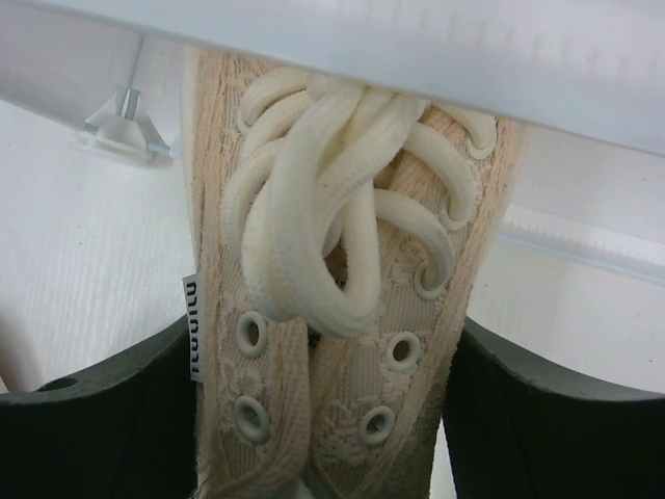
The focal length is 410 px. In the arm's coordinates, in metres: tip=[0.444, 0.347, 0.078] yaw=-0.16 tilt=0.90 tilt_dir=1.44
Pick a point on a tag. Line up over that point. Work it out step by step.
Tag: pixel (194, 324)
Where the gripper would land: (325, 307)
Gap right in the image ≈ -0.027 m
Gap up in the image ≈ 0.002 m
Image right, in the arm's axes = (cos(yaw), sin(yaw)) = (cos(-0.16), sin(-0.16)) = (0.987, -0.159)
Image up, in the arm's axes = (-sin(yaw), cos(yaw)) = (0.159, 0.987)
Move = gap right · image right + gap up · image up = -0.027 · (0.987, -0.159) + 0.002 · (0.159, 0.987) = (-0.026, 0.006) m
Target = tip + move = (0.444, 0.347) + (-0.026, 0.006) = (0.418, 0.353) m
Length of the move = √((-0.026)² + 0.006²) = 0.027 m
Lined up to begin with (within 0.02 m)? 0.027 ≥ 0.02, so no
